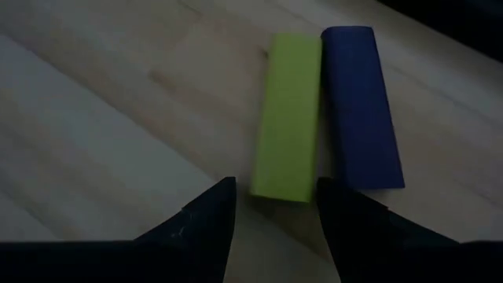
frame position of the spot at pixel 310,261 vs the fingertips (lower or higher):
Lower.
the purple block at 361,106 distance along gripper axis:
0.009 meters.
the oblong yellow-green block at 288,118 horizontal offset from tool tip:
0.004 meters right.
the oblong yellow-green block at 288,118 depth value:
0.105 meters.
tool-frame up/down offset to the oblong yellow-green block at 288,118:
0.029 meters up.
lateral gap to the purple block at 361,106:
0.035 meters right.
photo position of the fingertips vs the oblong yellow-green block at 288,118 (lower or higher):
Lower.
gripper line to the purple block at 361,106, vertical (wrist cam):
0.033 meters up.
